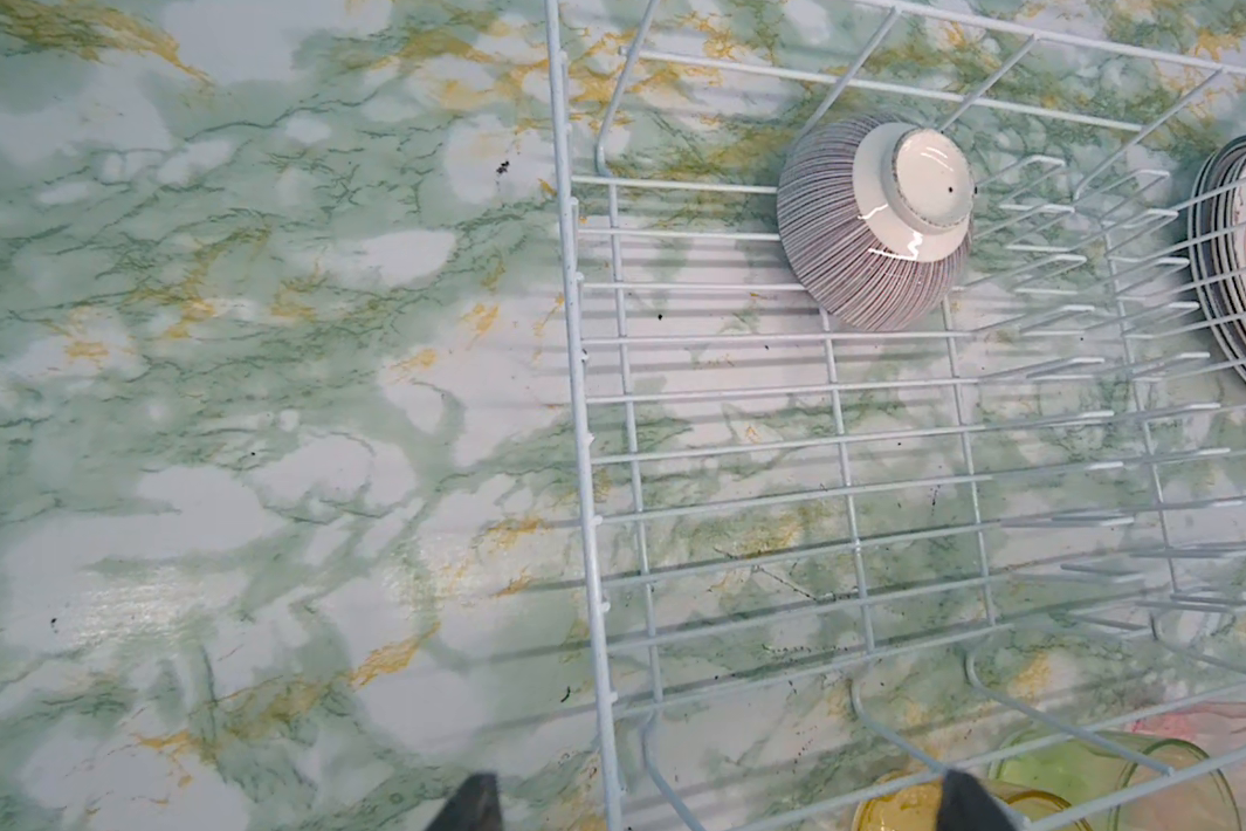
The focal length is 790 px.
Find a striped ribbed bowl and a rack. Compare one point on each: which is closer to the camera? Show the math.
Striped ribbed bowl: pixel (866, 263), depth ≈ 38.6 cm
Rack: pixel (975, 537), depth ≈ 45.5 cm
Compare the depths: 38.6 < 45.5
Answer: striped ribbed bowl
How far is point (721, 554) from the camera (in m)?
0.391
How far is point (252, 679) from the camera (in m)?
0.304
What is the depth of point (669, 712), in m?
0.366
